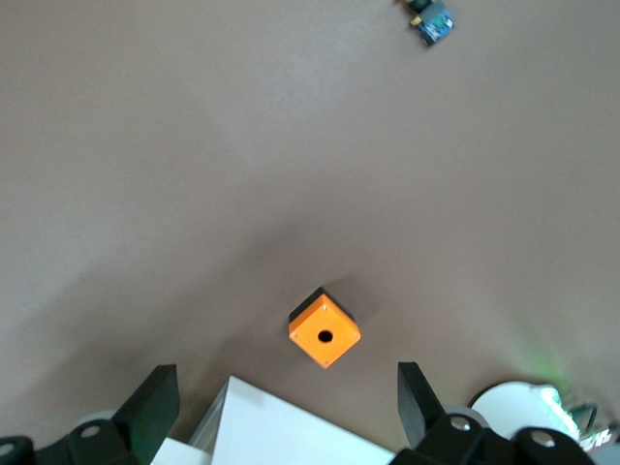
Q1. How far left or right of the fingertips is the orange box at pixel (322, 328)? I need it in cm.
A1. right: 2.8 centimetres

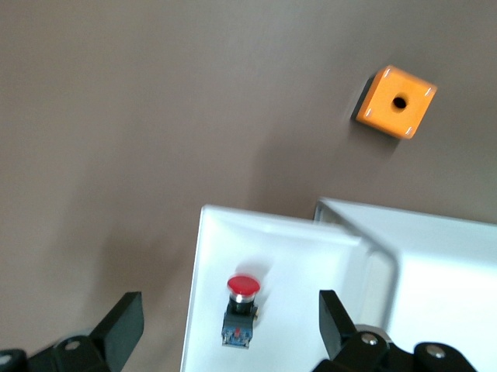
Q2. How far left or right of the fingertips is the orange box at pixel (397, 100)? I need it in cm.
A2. right: 22.3 centimetres

